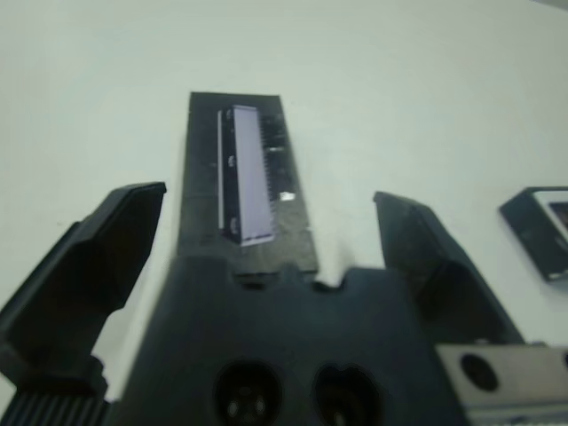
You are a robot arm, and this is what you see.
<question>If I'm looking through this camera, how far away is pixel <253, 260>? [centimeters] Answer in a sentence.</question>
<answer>Pixel <253, 260> has a depth from the camera of 9.9 cm.</answer>
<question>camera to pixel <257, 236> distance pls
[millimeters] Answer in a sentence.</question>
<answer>Pixel <257, 236> sits 105 mm from the camera.</answer>
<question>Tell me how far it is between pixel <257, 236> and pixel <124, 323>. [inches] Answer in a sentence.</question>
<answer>Pixel <257, 236> and pixel <124, 323> are 2.4 in apart.</answer>
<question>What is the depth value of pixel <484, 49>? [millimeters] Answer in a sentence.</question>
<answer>The camera is separated from pixel <484, 49> by 294 mm.</answer>
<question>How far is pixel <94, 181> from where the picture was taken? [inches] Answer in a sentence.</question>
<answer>Relative to the camera, pixel <94, 181> sits at a depth of 5.4 in.</answer>
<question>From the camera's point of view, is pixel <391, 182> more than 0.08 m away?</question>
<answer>yes</answer>
